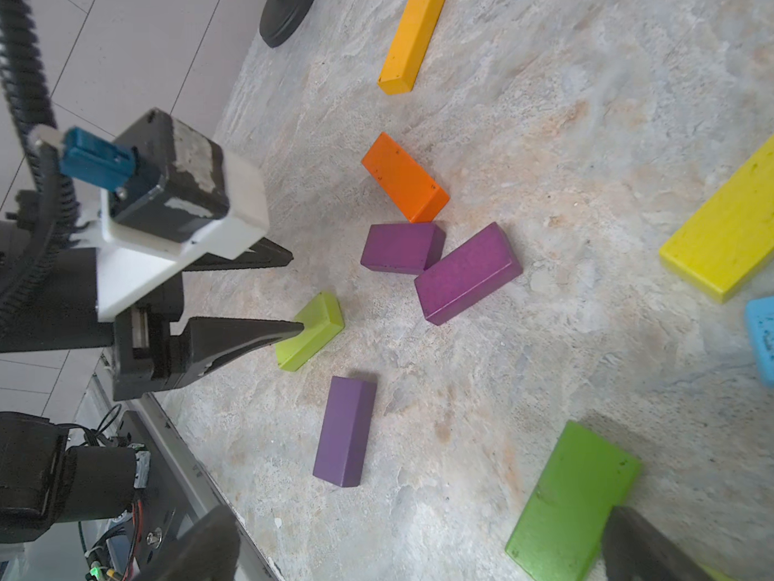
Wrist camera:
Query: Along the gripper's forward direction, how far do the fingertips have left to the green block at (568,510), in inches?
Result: ~1.6in
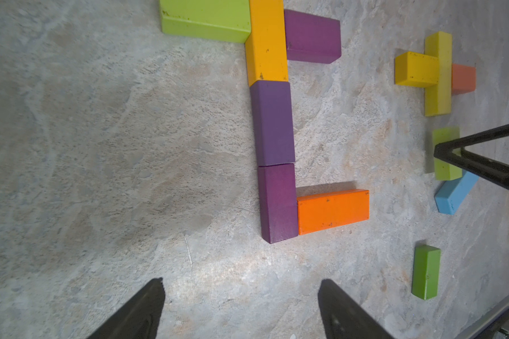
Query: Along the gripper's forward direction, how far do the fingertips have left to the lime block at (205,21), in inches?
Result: ~3.5in
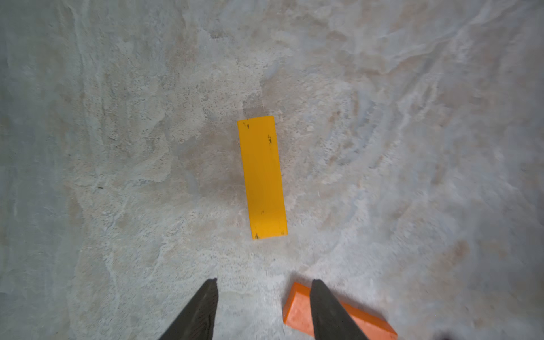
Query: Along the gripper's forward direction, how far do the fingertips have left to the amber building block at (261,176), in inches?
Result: ~2.8in
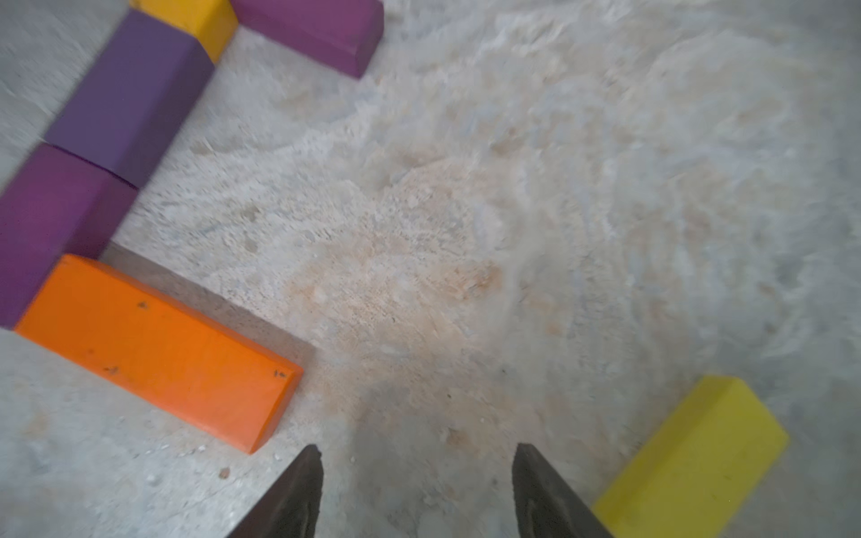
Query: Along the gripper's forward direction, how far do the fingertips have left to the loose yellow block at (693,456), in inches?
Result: ~0.6in
